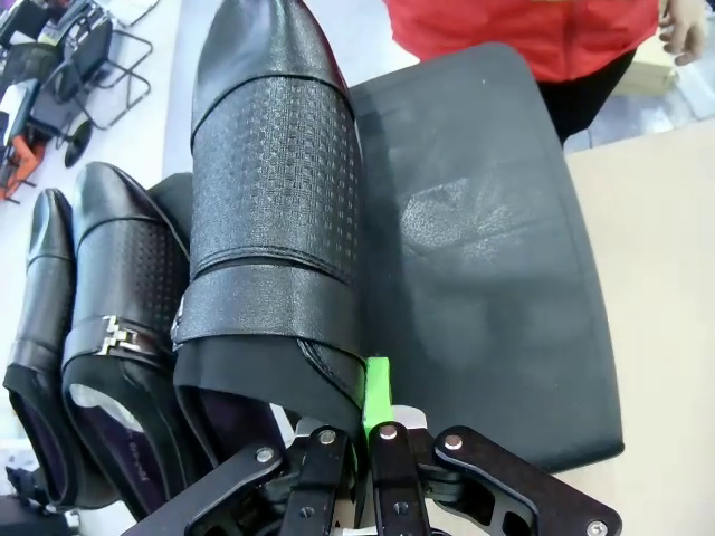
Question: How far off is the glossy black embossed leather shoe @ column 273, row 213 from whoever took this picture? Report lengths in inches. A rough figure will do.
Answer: ~5 inches

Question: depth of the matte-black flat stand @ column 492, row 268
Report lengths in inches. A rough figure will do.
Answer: ~8 inches

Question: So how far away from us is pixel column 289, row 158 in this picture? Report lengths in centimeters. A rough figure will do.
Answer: ~13 centimeters

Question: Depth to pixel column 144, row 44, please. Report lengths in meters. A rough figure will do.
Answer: ~2.22 meters

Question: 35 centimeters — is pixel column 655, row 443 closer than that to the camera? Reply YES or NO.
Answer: YES

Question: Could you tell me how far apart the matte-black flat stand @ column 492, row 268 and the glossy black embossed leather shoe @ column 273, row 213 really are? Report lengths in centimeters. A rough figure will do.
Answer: ~13 centimeters

